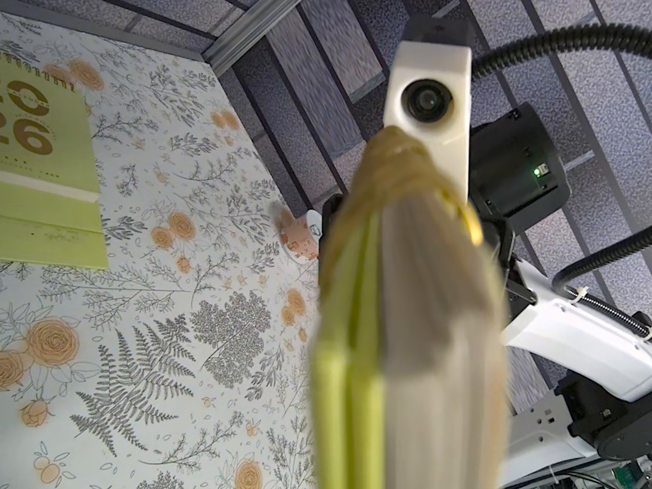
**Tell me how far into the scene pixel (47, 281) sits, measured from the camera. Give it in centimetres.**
40.6 centimetres.

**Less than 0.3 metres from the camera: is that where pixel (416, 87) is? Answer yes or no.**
Yes.

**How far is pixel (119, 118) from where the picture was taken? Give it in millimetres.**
566 millimetres.

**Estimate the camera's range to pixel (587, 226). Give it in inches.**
26.9 inches.

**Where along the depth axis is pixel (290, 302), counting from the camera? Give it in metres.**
0.682 metres.

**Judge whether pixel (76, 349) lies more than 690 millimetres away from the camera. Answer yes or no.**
No.

